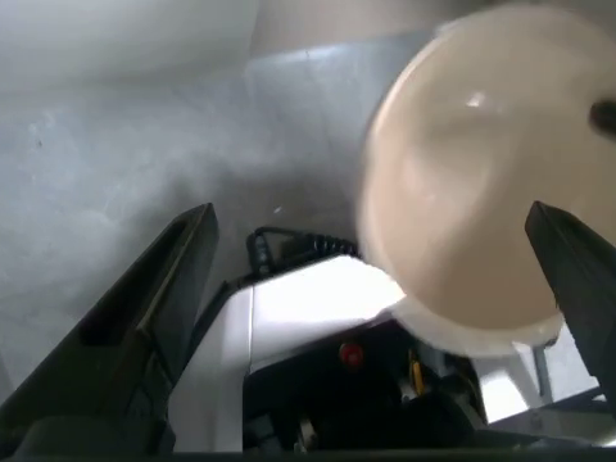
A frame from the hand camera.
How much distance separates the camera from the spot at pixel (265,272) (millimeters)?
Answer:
497 millimeters
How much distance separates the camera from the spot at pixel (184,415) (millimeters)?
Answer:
498 millimeters
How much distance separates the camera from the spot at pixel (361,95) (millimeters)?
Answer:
731 millimeters
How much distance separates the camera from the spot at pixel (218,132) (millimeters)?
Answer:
684 millimeters
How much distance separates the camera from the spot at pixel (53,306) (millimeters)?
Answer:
659 millimeters
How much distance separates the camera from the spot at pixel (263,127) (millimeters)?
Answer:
700 millimeters
